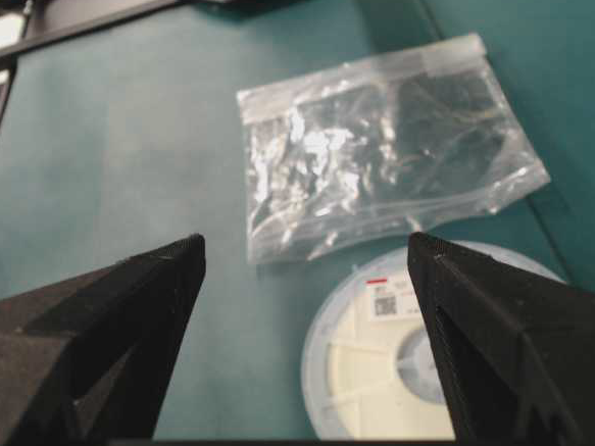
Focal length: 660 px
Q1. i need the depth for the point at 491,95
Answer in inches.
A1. about 21.3 inches

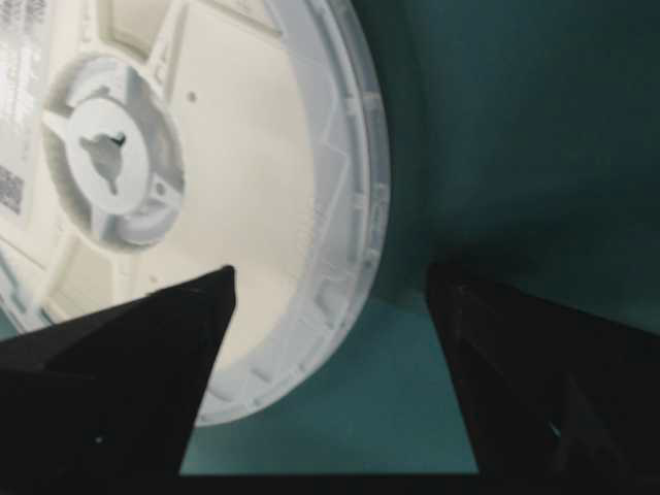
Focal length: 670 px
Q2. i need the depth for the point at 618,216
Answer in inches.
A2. about 5.3 inches

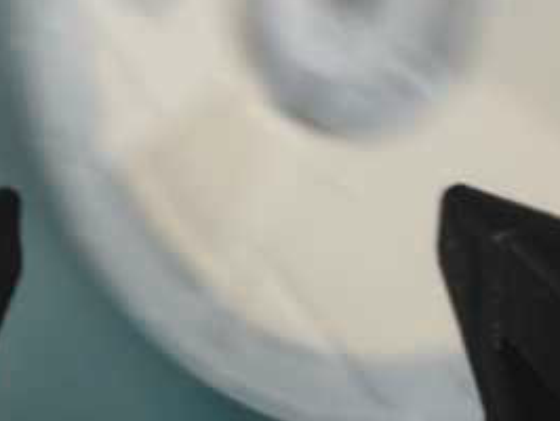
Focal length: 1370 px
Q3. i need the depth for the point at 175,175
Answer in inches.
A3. about 11.9 inches

